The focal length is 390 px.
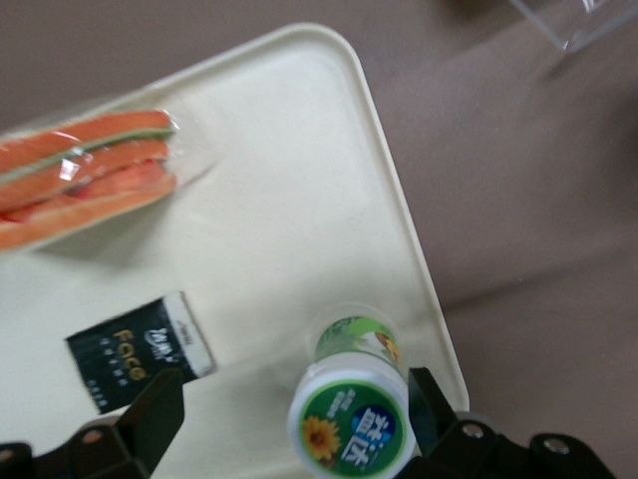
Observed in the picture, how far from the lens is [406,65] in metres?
0.23

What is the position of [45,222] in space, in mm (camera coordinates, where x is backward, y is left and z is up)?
(-170, 124, 8)

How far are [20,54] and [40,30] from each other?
0.069 feet

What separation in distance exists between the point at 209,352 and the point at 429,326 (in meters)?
0.14

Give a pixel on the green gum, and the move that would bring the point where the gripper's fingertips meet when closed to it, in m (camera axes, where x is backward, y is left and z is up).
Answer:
[352,420], offset (0.000, -0.021, -0.020)

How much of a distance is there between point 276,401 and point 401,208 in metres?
0.15

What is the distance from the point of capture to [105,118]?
202mm

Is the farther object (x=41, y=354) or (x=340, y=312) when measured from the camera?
(x=41, y=354)

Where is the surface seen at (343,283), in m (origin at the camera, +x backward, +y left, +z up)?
(-0.240, -0.012, -0.027)

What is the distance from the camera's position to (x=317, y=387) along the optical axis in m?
0.15

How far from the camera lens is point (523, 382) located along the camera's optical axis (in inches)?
9.24

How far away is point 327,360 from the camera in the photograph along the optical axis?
0.17 metres

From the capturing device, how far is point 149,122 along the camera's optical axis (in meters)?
0.23

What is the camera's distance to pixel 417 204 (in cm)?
23.2

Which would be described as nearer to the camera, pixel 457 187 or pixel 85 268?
pixel 457 187

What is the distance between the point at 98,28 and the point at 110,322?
188mm

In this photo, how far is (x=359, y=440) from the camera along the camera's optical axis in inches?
6.09

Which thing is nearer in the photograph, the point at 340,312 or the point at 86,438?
the point at 86,438
